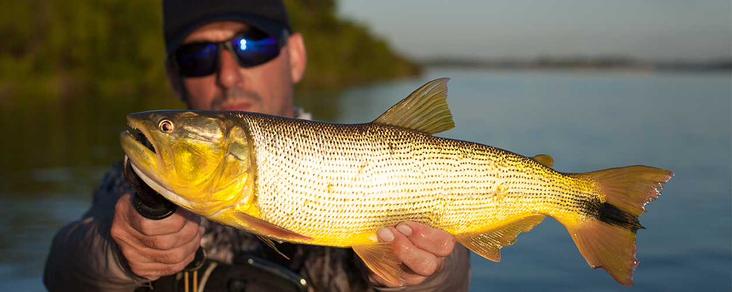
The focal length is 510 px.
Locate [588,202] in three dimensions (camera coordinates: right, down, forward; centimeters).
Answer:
(107, 27, 246)

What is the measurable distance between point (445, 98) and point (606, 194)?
0.91 m

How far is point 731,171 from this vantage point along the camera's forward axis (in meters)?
9.50

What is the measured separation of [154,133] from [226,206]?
406 millimetres

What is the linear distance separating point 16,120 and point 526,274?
17744 millimetres

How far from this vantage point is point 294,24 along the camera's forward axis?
5794cm

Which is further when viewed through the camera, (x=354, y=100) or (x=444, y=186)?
(x=354, y=100)

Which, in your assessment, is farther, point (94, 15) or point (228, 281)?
point (94, 15)

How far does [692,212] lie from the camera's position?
7.34 metres

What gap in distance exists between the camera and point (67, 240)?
2.93 metres

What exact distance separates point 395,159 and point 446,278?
955 millimetres

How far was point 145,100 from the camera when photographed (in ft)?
85.2

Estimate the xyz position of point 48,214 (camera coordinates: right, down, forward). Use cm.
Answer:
(-482, 103, 775)

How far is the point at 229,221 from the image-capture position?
6.82 feet

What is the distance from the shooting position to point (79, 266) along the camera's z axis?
2.76 meters

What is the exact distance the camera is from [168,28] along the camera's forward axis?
3.82 m

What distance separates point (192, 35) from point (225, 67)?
15.0 inches

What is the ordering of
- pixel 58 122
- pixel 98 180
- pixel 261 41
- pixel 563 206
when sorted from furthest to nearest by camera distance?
pixel 58 122
pixel 98 180
pixel 261 41
pixel 563 206

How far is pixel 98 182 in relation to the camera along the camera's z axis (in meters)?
9.57

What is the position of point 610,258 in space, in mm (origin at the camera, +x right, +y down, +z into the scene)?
(1172, 537, 2441)

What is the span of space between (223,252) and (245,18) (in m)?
1.68

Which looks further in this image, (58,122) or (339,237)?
(58,122)

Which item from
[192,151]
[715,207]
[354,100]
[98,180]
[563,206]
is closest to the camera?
[192,151]
